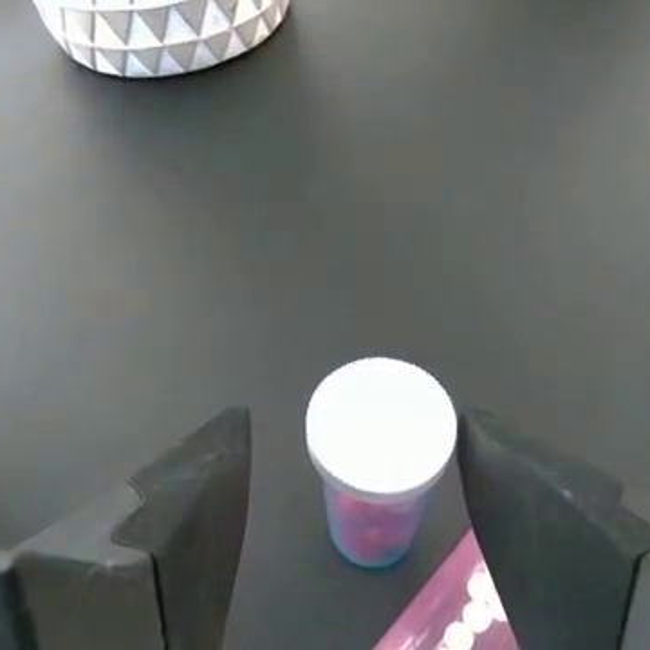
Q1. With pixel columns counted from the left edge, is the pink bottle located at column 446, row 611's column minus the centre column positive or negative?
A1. Positive.

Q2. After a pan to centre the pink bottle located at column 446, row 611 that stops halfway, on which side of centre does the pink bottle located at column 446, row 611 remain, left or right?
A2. Right.

